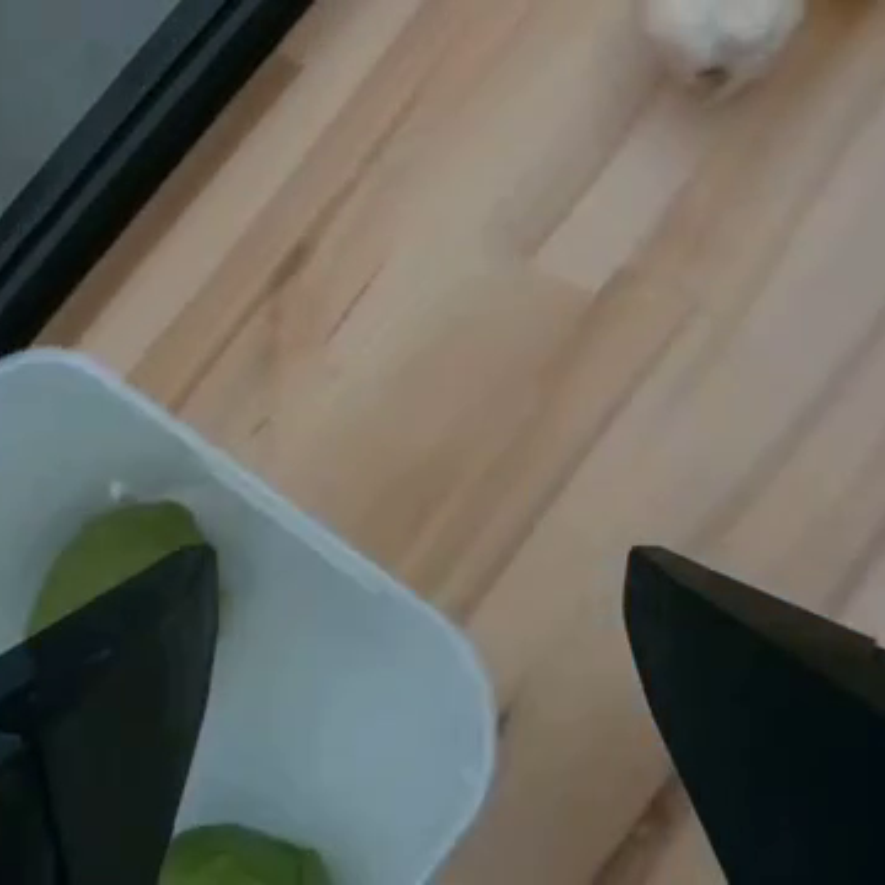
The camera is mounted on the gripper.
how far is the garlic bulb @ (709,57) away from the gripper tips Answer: I'd put it at 0.187 m.
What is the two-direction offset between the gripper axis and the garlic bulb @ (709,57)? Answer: Move 0.085 m right and 0.083 m up.
